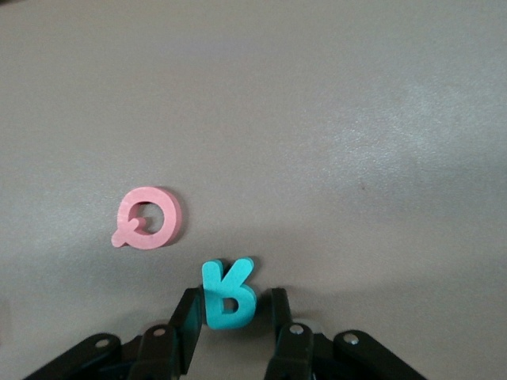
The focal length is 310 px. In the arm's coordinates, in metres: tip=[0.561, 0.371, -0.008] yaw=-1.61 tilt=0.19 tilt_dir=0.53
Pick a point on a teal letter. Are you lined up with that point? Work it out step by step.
Teal letter: pixel (219, 288)
Spot straight below the gripper: (235, 302)
Gap right in the picture ≈ -0.006 m
Gap up in the picture ≈ 0.011 m
Picture right, in the arm's axes = (cos(yaw), sin(yaw)) = (cos(-1.61), sin(-1.61)) = (-0.039, -0.999)
Picture up, in the arm's axes = (-sin(yaw), cos(yaw)) = (0.999, -0.039)
Move = gap right × picture right + gap up × picture up = -0.006 × (-0.039, -0.999) + 0.011 × (0.999, -0.039) = (0.011, 0.006) m
Target = tip + move = (0.561, 0.371) + (0.011, 0.006) = (0.572, 0.377) m
Distance to move = √(0.011² + 0.006²) = 0.013 m
Lined up (within 0.02 m)? 0.013 < 0.02, so yes
